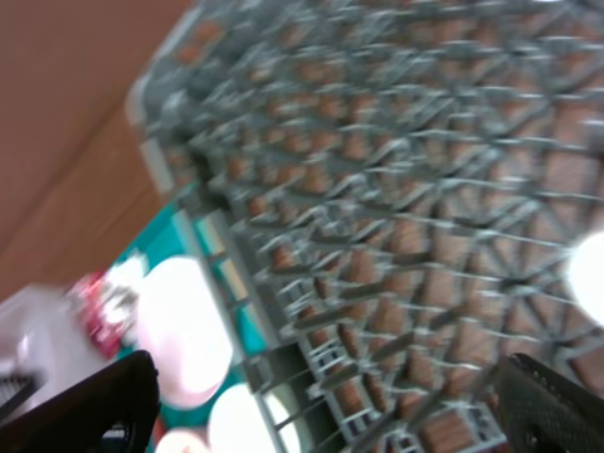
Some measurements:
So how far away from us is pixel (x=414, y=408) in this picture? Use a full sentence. Seen from the camera, pixel (x=414, y=408) lies at a depth of 35.6 cm.
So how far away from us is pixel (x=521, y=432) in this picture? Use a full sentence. Seen from the camera, pixel (x=521, y=432) lies at a depth of 8.2 cm.
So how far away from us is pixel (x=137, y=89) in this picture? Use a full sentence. Seen from the camera, pixel (x=137, y=89) lies at a depth of 46.4 cm.
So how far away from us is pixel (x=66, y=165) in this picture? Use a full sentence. Seen from the camera, pixel (x=66, y=165) lies at a depth of 75.8 cm.
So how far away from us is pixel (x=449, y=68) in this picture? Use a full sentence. Seen from the camera, pixel (x=449, y=68) lies at a depth of 33.7 cm.
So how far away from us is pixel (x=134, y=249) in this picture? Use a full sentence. Seen from the camera, pixel (x=134, y=249) lies at a depth of 60.4 cm.
